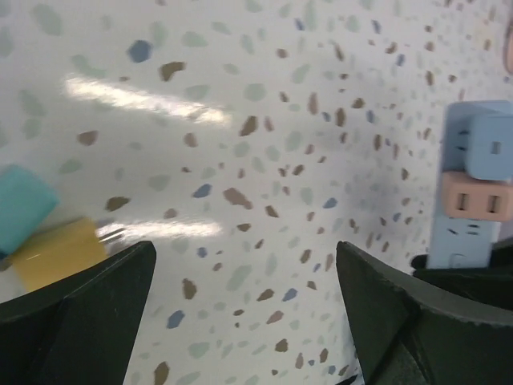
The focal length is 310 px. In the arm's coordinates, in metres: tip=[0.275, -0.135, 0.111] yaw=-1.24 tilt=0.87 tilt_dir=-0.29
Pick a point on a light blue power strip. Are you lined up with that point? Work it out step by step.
Light blue power strip: pixel (478, 127)
Where the gripper would land if lowered vertically: (171, 209)
Error right in the picture ≈ 0.159 m
Error up in the picture ≈ 0.060 m
Picture right, in the arm's axes = (cos(yaw), sin(yaw)) = (cos(-1.24), sin(-1.24)) = (0.325, -0.946)
Picture up, in the arm's axes = (-sin(yaw), cos(yaw)) = (0.946, 0.325)
Move = error right · picture right + error up · picture up = 0.159 · (0.325, -0.946) + 0.060 · (0.946, 0.325) = (0.108, -0.131) m
New position = tip + move = (0.275, -0.135) + (0.108, -0.131) = (0.383, -0.266) m
Distance to move = √(0.108² + (-0.131)²) = 0.170 m
Lined up (within 0.02 m)? 0.170 ≥ 0.02, so no
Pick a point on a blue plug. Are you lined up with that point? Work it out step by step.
Blue plug: pixel (27, 200)
Where the gripper would land if lowered vertically: (171, 209)
Error right in the picture ≈ -0.083 m
Error up in the picture ≈ 0.017 m
Picture right, in the arm's axes = (cos(yaw), sin(yaw)) = (cos(-1.24), sin(-1.24)) = (0.325, -0.946)
Picture up, in the arm's axes = (-sin(yaw), cos(yaw)) = (0.946, 0.325)
Move = error right · picture right + error up · picture up = -0.083 · (0.325, -0.946) + 0.017 · (0.946, 0.325) = (-0.011, 0.084) m
New position = tip + move = (0.275, -0.135) + (-0.011, 0.084) = (0.264, -0.051) m
Distance to move = √((-0.011)² + 0.084²) = 0.085 m
Lined up (within 0.02 m)? 0.085 ≥ 0.02, so no
